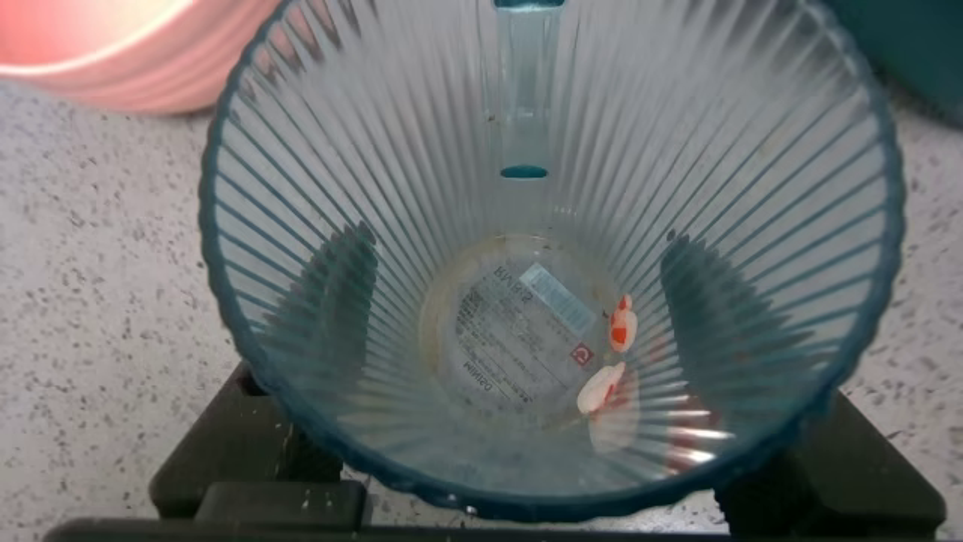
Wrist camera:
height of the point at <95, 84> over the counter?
2.5 inches

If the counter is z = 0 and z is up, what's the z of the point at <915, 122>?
0.0 inches

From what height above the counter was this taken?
7.2 inches

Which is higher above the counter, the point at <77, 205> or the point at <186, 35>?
The point at <186, 35>

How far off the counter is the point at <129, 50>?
2.8 inches

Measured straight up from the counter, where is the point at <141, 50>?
2.7 inches

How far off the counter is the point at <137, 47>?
2.8 inches

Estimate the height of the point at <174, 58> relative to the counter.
2.4 inches

